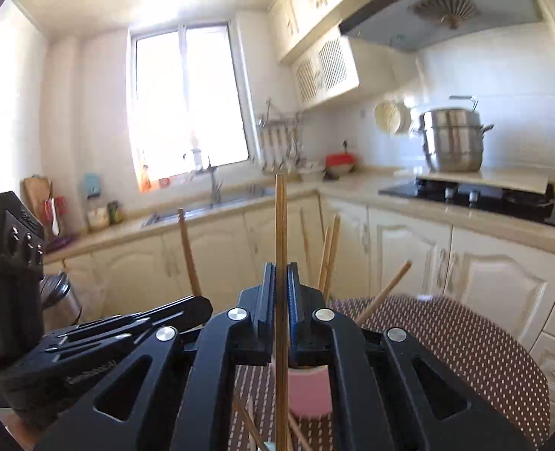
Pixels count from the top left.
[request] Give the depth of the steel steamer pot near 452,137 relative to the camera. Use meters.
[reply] 0.619m
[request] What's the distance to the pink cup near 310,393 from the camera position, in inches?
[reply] 7.6in
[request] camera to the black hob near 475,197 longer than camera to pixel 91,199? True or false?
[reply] false
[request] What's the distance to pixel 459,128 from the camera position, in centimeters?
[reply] 58.6cm
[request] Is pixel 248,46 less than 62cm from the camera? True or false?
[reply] false
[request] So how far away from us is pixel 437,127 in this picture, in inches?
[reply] 25.8in
